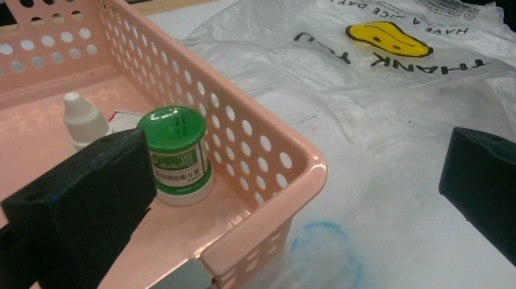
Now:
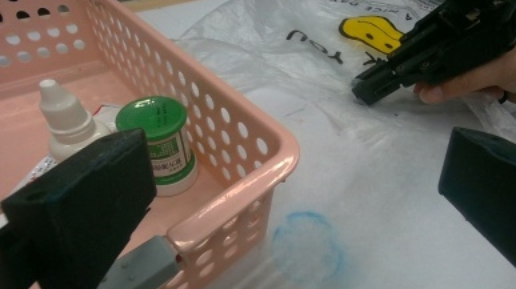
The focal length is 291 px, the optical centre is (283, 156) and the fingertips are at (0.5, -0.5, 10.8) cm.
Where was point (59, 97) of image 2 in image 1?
[83, 111]
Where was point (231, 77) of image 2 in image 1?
[241, 82]
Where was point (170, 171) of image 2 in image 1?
[188, 181]
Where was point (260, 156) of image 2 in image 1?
[283, 170]
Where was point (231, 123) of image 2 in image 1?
[253, 135]
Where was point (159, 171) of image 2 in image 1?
[177, 181]
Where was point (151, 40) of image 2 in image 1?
[168, 48]
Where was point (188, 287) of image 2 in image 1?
out of view
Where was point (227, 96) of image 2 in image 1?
[249, 108]
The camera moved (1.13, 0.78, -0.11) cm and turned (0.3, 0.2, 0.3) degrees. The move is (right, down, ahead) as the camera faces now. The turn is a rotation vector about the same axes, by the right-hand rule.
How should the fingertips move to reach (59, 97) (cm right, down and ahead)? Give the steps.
Match in image 1: (83, 111)
Lens distortion: small
Corrected for the turn = (83, 111) rotated by (-0.3, -0.2, -0.3) degrees = (81, 114)
Shift in x = 81 - 59 = 22 px
Pixels from centre = 81 - 283 = -202 px
Depth = (focal length × move right - pixels from centre × move ahead) / shift = (291 × 1.13 - (-202) × (-0.11)) / 22 = (328.83 - 22.22) / 22 = 306.61 / 22 = 13.9 cm
Right of the camera = (x - centre x) × depth / focal length = (59 - 283) × 13.9 / 291 = -10.7 cm
Down from the camera = (y - centre y) × depth / focal length = (97 - 156) × 13.9 / 291 = -2.8 cm
Offset = (right, down, depth) - fingertips = (-10.7, -2.8, 13.9) - (0.5, -0.5, 10.8) = (-11.2, -2.3, 3.1) cm
Is that point where the fingertips would close? no
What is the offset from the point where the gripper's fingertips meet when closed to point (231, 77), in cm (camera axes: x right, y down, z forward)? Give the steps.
Match in image 1: (241, 82)
Lens distortion: small
Corrected for the turn = (241, 82) rotated by (-0.3, -0.2, -0.3) degrees = (240, 84)
Shift in x = 240 - 231 = 9 px, too small to triangulate
Depth ≈ 30.3 cm
Right of the camera = (x - centre x) × depth / focal length = (231 - 283) × 30.3 / 291 = -5.4 cm
Down from the camera = (y - centre y) × depth / focal length = (77 - 156) × 30.3 / 291 = -8.2 cm
Offset = (right, down, depth) - fingertips = (-5.4, -8.2, 30.3) - (0.5, -0.5, 10.8) = (-5.9, -7.7, 19.5) cm
Is that point where the fingertips would close? no
